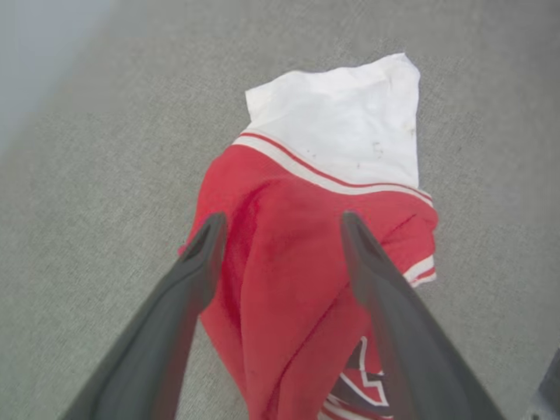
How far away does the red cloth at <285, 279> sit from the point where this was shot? 15.1 cm.
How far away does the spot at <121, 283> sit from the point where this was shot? 22.5 cm.
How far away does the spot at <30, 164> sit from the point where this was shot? 27.1 cm.
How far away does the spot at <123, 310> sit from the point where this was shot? 22.0 cm.
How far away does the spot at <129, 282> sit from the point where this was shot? 22.3 cm.
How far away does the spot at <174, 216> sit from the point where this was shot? 22.8 cm.
